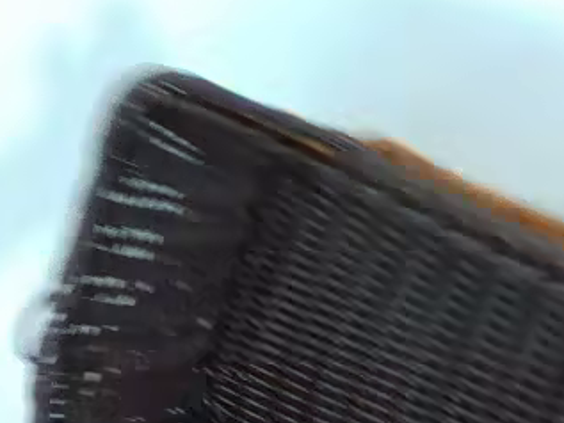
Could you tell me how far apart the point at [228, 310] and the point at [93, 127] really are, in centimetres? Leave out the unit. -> 18.1
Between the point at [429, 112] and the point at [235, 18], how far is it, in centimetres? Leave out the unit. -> 15.5
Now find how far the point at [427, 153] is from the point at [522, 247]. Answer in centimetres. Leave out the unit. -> 20.1
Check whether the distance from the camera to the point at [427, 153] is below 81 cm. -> Yes
